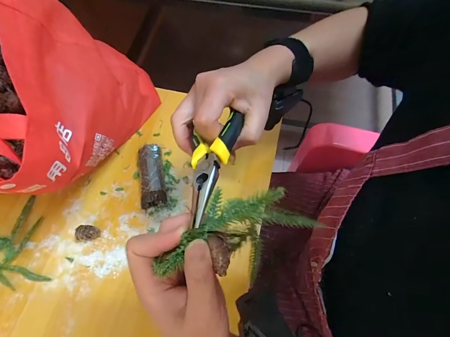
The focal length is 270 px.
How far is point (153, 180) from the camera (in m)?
0.427
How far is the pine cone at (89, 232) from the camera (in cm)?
40.9
